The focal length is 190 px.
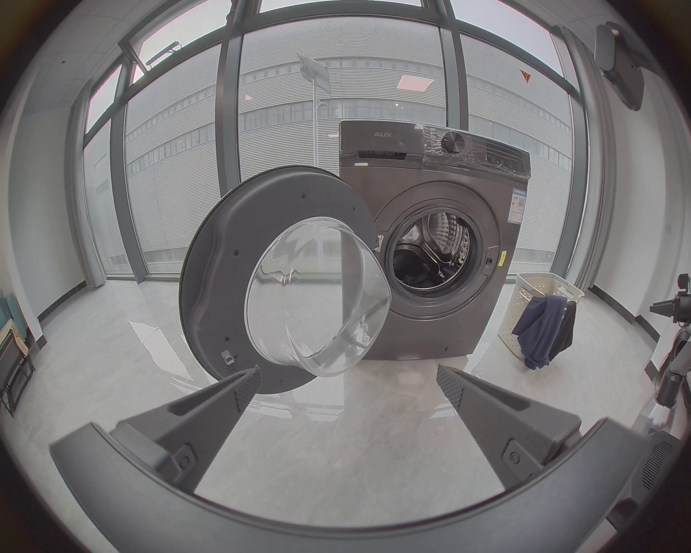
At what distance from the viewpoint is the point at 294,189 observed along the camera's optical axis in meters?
0.249

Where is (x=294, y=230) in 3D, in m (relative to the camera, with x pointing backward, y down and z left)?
(-0.270, -0.068, 0.076)

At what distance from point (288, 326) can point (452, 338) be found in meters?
0.679

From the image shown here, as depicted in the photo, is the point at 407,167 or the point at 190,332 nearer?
the point at 190,332

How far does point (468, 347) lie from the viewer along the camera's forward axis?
0.692m

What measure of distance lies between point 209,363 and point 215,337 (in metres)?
0.045

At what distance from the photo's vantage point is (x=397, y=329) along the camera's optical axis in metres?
0.653

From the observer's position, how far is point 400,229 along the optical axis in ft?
1.641

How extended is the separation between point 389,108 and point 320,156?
53.0 cm

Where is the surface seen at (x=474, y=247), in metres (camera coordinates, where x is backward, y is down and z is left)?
(-0.520, -0.092, -0.409)

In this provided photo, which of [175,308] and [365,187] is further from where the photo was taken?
[175,308]

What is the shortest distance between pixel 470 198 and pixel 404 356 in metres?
0.624

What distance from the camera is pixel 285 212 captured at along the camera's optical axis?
0.821 ft

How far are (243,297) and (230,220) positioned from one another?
0.104 m

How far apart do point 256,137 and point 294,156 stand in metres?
0.316

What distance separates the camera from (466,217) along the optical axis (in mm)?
469

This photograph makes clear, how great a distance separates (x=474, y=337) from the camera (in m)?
0.666

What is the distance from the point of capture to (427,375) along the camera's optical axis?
66.6 centimetres

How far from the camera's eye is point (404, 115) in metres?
0.901

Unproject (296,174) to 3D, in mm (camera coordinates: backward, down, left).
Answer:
(-246, -147, 71)

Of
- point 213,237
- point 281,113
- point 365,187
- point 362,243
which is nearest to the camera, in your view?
point 213,237

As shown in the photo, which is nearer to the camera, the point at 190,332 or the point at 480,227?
the point at 190,332

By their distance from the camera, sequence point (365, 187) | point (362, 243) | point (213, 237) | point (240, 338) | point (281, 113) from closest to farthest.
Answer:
point (213, 237) < point (240, 338) < point (362, 243) < point (365, 187) < point (281, 113)
